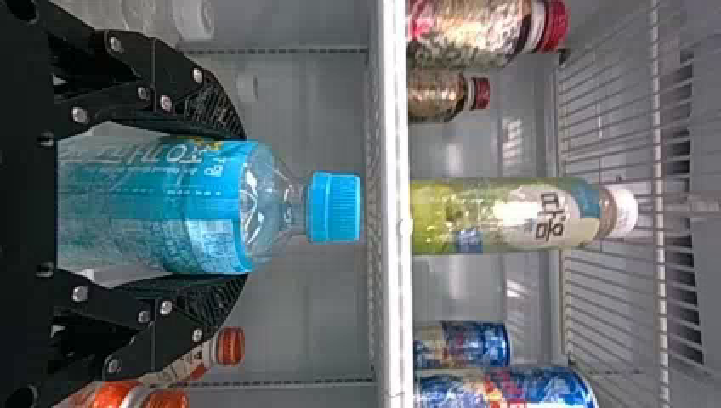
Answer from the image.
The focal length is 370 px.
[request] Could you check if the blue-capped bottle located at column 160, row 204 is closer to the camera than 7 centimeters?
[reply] No.
